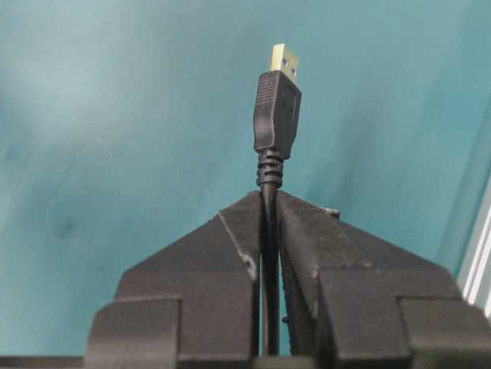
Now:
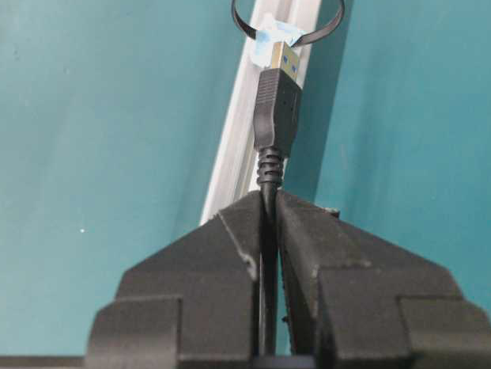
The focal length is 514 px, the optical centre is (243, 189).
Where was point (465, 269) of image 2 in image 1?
out of view
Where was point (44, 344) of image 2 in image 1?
out of view
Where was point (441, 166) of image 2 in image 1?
out of view
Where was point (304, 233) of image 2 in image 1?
on the gripper
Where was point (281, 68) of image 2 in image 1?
moved
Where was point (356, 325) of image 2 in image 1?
on the gripper
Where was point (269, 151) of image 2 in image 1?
moved
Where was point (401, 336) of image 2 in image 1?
on the gripper
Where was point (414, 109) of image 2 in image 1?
out of view
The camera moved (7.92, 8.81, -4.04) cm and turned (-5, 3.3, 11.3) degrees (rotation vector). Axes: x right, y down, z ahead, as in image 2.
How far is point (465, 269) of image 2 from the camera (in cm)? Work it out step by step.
Match in image 1: out of view, so can't triangulate
Depth by eye ≈ 24.5 cm
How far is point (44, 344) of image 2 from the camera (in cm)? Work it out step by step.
Match in image 1: out of view, so can't triangulate
Depth by eye ≈ 21.3 cm
